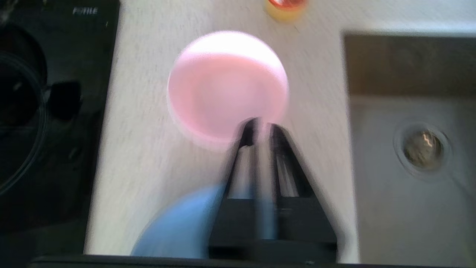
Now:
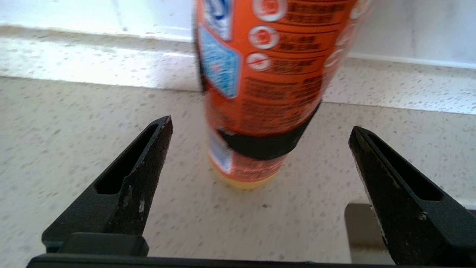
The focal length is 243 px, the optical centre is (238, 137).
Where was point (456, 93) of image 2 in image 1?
out of view
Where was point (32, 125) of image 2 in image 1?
out of view
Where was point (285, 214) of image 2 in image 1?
[296, 33]
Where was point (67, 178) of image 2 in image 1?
[179, 20]
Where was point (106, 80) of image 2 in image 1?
out of view
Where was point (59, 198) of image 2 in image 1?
[178, 29]
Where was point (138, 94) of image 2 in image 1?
out of view
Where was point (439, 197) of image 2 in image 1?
on the gripper
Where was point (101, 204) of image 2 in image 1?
on the gripper
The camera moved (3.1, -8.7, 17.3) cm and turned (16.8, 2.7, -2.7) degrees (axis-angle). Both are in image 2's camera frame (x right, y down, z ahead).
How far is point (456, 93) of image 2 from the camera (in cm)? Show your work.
In image 1: out of view, so can't triangulate
Estimated depth ≈ 21.3 cm
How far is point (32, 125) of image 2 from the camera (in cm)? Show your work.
In image 1: out of view, so can't triangulate
Estimated depth ≈ 18.2 cm
